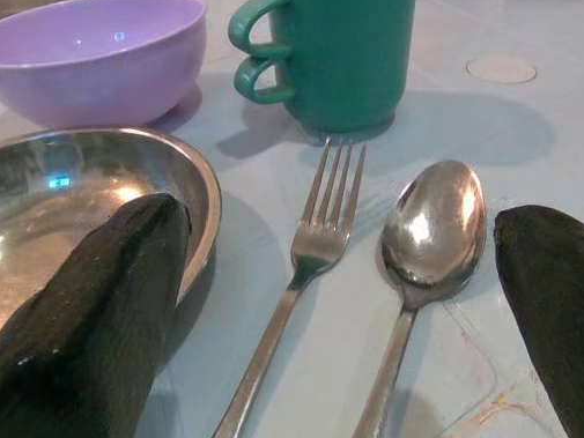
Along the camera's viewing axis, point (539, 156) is 24 centimeters out.
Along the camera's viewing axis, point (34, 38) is 31 centimeters out.
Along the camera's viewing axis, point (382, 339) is 17 centimeters out.
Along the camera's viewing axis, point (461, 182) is 18 centimeters out.
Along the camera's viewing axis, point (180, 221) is 9 centimeters out.
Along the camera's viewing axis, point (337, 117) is 25 centimeters out.
